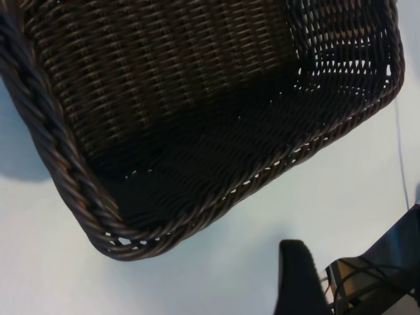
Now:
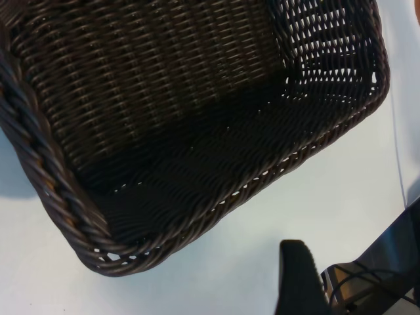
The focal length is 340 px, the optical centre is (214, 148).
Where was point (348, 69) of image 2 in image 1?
[363, 61]
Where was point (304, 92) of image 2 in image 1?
[316, 83]
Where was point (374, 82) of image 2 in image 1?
[388, 75]
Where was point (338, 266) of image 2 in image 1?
[344, 260]
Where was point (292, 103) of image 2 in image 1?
[304, 94]
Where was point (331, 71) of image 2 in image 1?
[344, 63]
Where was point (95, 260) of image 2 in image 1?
[106, 243]
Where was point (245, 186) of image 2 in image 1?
[256, 176]
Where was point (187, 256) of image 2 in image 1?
[194, 245]
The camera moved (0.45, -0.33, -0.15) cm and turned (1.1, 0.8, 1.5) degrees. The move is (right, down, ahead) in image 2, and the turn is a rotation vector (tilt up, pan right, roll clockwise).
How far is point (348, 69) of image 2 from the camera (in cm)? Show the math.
Match in image 1: (363, 61)
Lens distortion: small
Without the rotation = (363, 61) rotated by (-1.1, -0.8, -1.5) degrees = (354, 65)
Disparity in x = 354 - 348 = 6 px, too small to triangulate
Depth ≈ 29.4 cm
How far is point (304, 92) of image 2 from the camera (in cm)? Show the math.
Match in image 1: (316, 83)
Lens distortion: small
Without the rotation = (316, 83) rotated by (-1.1, -0.8, -1.5) degrees = (309, 87)
Disparity in x = 309 - 304 = 5 px, too small to triangulate
Depth ≈ 31.3 cm
